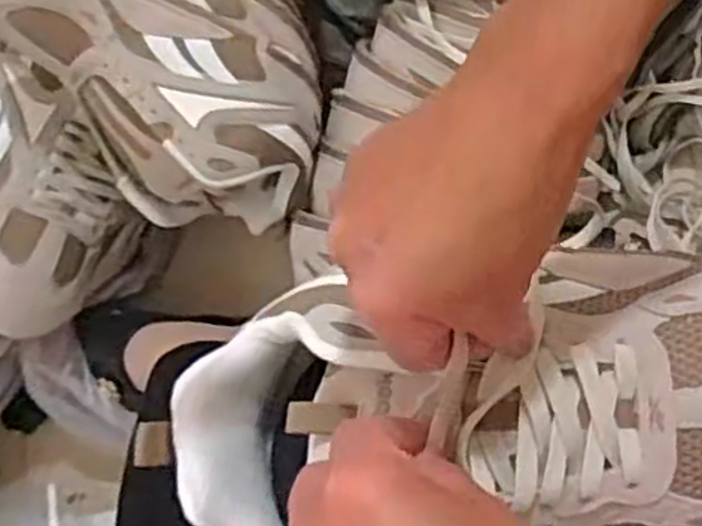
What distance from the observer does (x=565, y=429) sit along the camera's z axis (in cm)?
29.8

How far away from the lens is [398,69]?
24.29 inches

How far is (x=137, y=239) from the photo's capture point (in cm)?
74.4

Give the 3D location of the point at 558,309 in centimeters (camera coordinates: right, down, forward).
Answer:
(8.3, 1.9, 32.4)

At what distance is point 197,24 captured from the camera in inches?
23.53

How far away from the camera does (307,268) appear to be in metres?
0.641

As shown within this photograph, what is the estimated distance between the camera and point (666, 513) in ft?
0.973

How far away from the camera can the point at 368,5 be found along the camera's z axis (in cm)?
73.4

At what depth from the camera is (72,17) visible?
59.9 cm

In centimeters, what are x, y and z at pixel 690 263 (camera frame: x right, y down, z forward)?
(14.0, 0.1, 32.6)

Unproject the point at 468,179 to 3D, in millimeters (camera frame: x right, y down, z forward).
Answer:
(34, -24, 236)

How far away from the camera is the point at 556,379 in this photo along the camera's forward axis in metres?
0.301

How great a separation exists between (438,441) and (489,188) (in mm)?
104

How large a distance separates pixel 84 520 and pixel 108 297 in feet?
0.554

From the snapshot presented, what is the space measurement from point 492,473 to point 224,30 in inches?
15.70

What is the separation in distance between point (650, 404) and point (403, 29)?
40.2 cm
